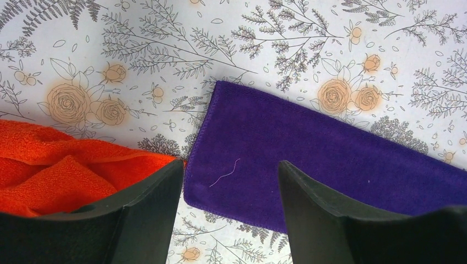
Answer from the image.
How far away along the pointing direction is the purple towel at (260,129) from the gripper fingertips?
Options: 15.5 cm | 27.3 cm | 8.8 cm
8.8 cm
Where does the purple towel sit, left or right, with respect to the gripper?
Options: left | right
right
